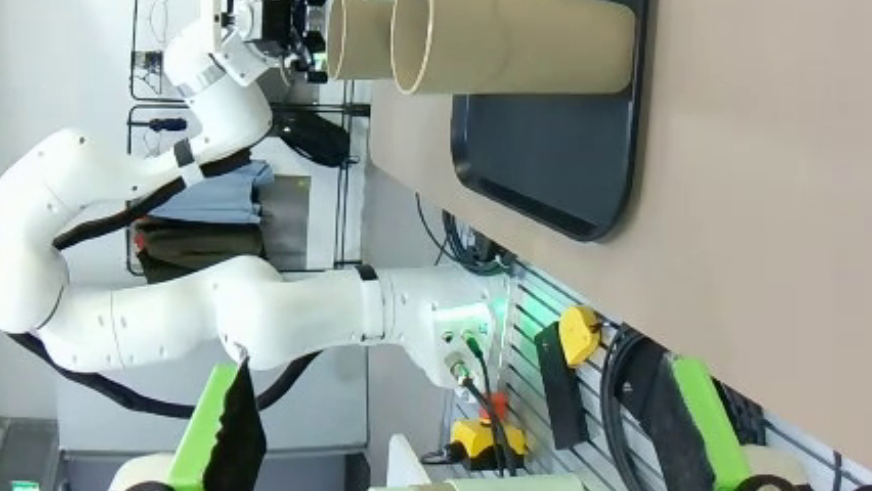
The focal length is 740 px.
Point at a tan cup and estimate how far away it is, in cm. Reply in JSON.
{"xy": [471, 33], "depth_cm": 44.0}
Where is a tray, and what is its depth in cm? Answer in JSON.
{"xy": [545, 156], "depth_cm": 62.5}
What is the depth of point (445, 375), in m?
1.033
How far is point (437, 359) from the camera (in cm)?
102.5
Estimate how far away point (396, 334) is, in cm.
103.2
